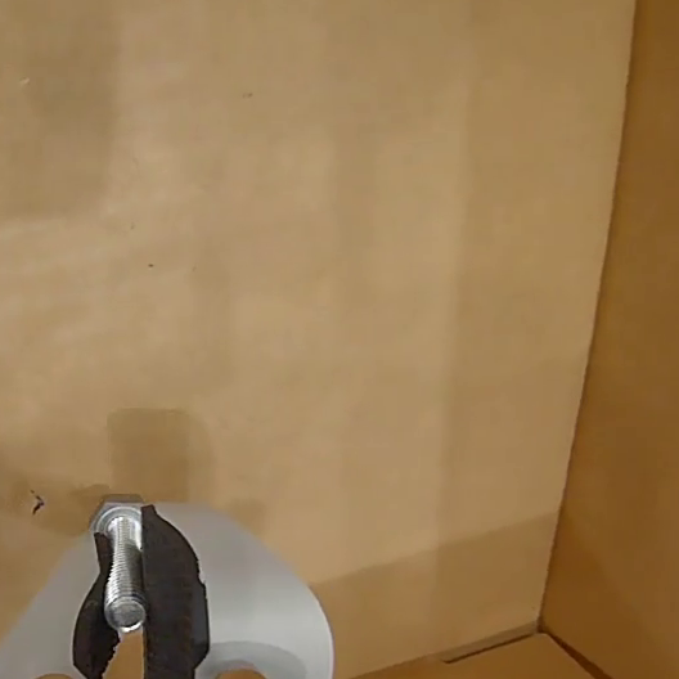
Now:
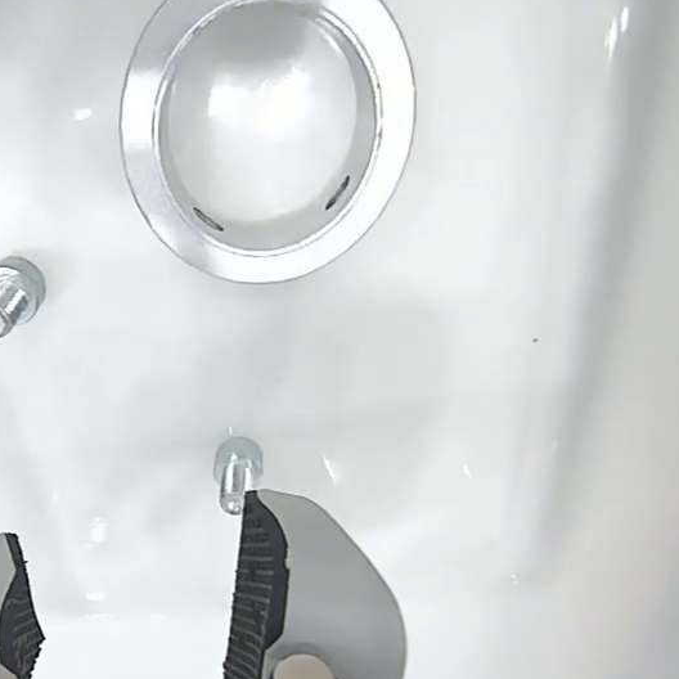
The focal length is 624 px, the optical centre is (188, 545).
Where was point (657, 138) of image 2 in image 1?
out of view
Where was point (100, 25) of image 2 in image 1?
out of view
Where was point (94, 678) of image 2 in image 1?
out of view
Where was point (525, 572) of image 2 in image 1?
out of view
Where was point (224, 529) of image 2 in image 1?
out of view
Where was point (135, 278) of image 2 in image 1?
out of view
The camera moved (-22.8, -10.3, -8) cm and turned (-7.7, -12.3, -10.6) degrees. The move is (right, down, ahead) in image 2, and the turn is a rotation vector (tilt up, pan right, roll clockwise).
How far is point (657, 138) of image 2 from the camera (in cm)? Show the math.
In image 1: out of view, so can't triangulate
Estimated depth ≈ 10.6 cm
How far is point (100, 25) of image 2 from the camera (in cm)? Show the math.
In image 1: out of view, so can't triangulate
Estimated depth ≈ 10.5 cm
